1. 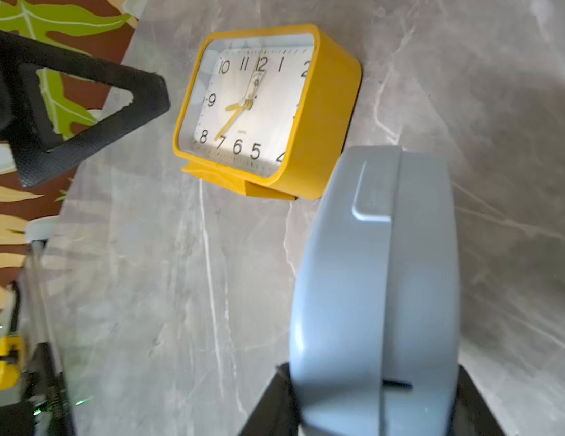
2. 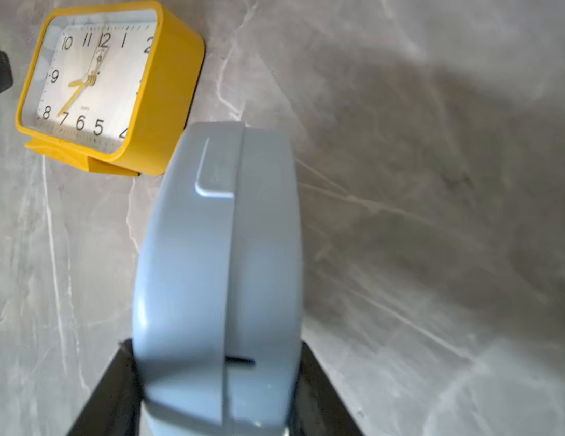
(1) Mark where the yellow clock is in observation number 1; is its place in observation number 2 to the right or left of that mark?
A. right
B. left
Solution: B
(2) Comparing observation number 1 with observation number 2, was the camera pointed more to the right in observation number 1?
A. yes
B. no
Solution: B
